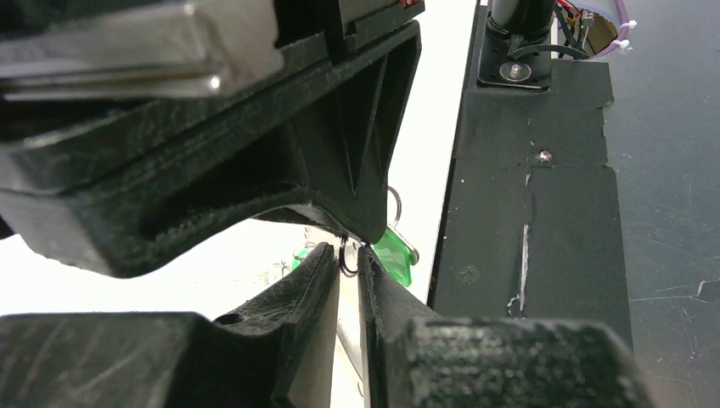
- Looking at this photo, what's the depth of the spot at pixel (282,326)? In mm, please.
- ~66 millimetres
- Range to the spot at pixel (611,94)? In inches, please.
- ~13.8 inches
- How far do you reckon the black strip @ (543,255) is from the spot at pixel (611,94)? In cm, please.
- ~19.2 centimetres
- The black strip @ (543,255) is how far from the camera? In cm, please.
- ~28.0 centimetres
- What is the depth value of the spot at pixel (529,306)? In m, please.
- ~0.262 metres
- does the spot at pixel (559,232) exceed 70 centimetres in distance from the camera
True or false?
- false
